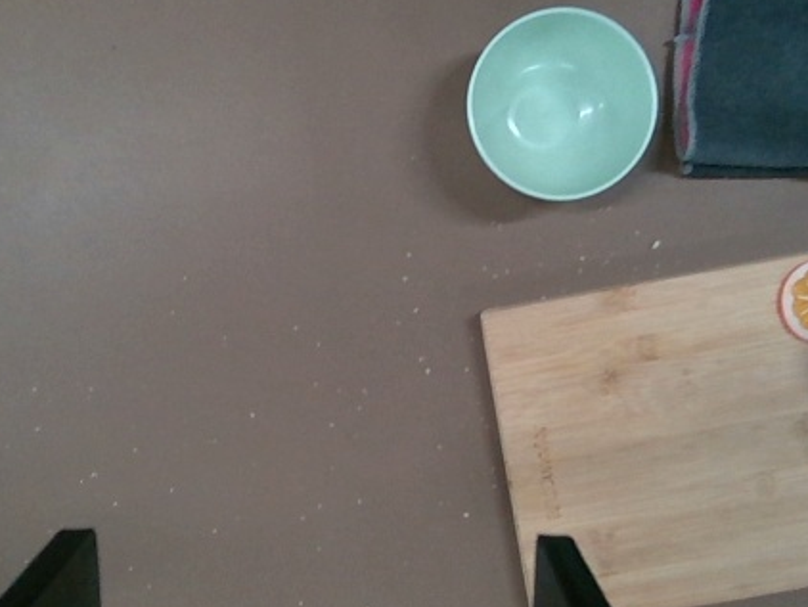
In the left-right direction, the wooden cutting board at column 667, row 431 is displaced from the claw by 22.2 cm right.
For the fingertips to be even with the wooden cutting board at column 667, row 431, the arm must advance 34.7 cm.
